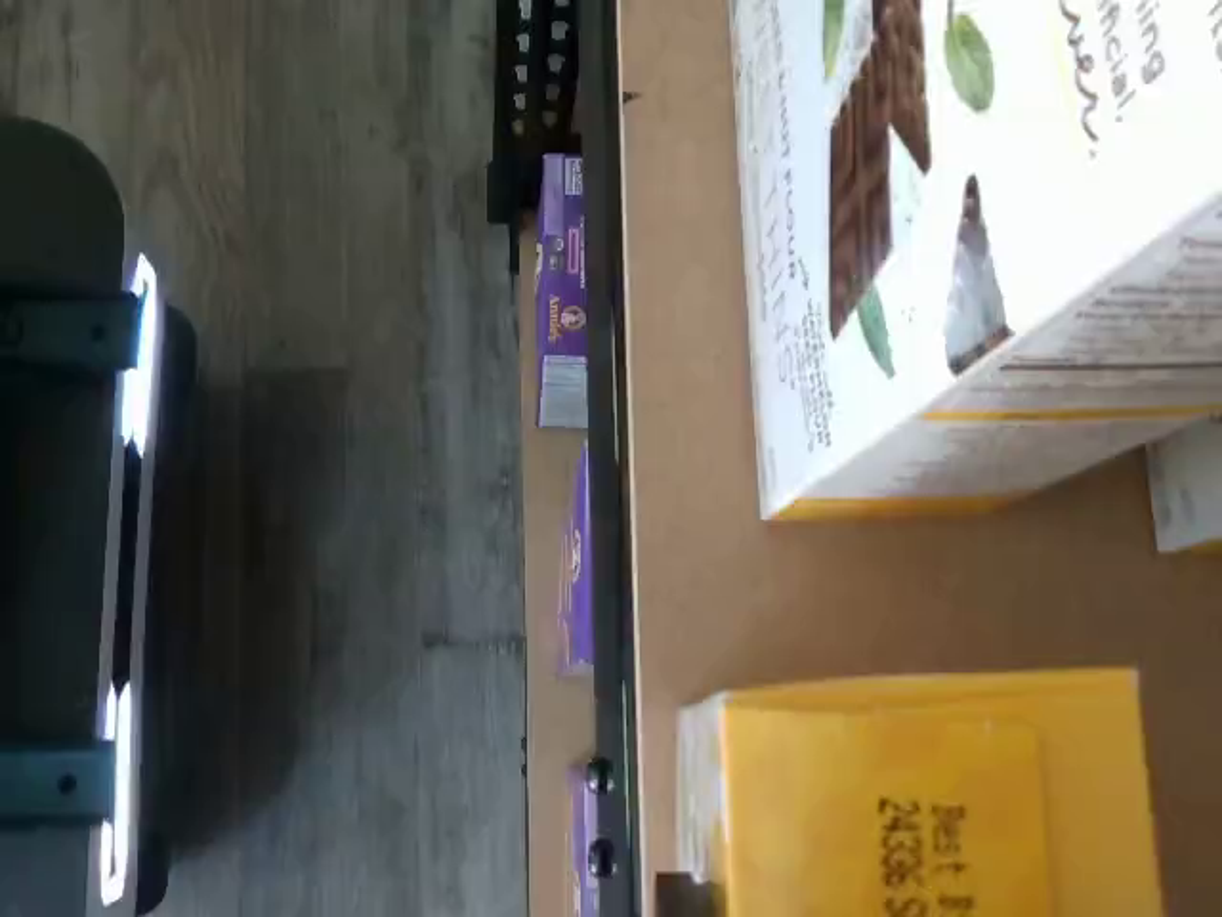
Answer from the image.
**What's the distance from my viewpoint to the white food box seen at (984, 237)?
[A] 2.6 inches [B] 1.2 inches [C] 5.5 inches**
C

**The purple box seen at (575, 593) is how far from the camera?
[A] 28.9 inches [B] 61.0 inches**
A

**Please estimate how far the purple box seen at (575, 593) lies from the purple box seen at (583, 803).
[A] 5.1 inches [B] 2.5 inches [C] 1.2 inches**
A

